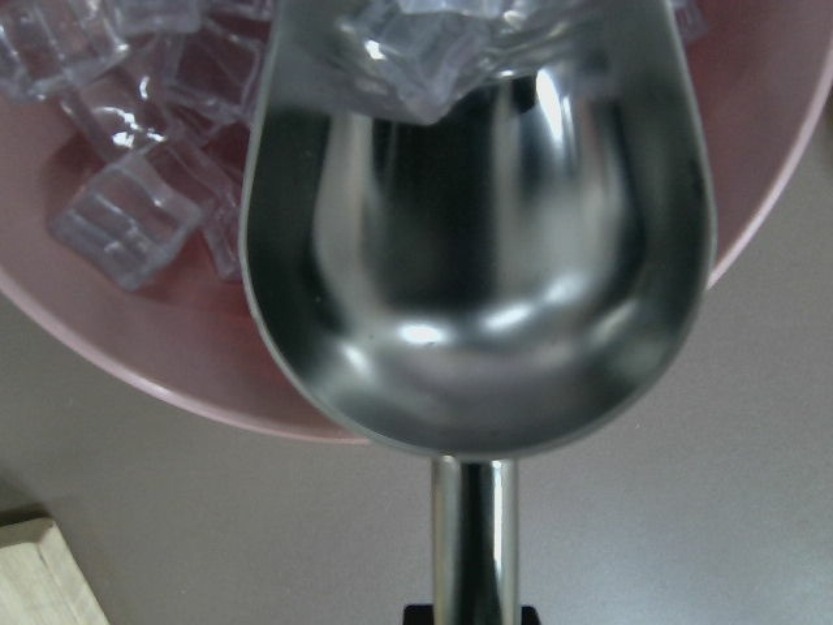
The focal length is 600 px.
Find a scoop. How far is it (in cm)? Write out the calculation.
Pixel: (473, 283)
Edges: (253, 314), (694, 311)
Span in pixels = sqrt((694 - 253)^2 + (314 - 311)^2) = 441 px
Real span ≈ 9.4 cm
Distance = focal length * real span / span in pixels = 600 * 9.4 / 441 = 12.8 cm
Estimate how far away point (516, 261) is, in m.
0.14
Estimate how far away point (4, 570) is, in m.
0.23
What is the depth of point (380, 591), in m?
0.28
